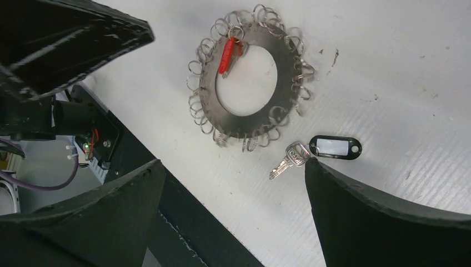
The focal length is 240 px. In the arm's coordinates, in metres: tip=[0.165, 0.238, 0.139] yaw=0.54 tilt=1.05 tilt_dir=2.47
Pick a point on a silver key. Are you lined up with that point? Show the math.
Silver key: pixel (295, 158)
Where the gripper would land if lowered vertically: (297, 158)
Gap right in the image: about -0.002 m
Gap up in the image: about -0.001 m
Image right, in the arm's axes = (cos(yaw), sin(yaw)) = (cos(0.54), sin(0.54)) = (0.858, 0.514)
Image up, in the arm's axes = (-sin(yaw), cos(yaw)) = (-0.514, 0.858)
Move = gap right * image right + gap up * image up = -0.002 * (0.858, 0.514) + (-0.001) * (-0.514, 0.858) = (-0.001, -0.002) m
Goal = tip + move = (0.165, 0.238) + (-0.001, -0.002) = (0.164, 0.236) m
Length of the move = sqrt((-0.001)^2 + (-0.002)^2) = 0.002 m
Lined up (within 0.02 m)? 0.002 < 0.02, so yes
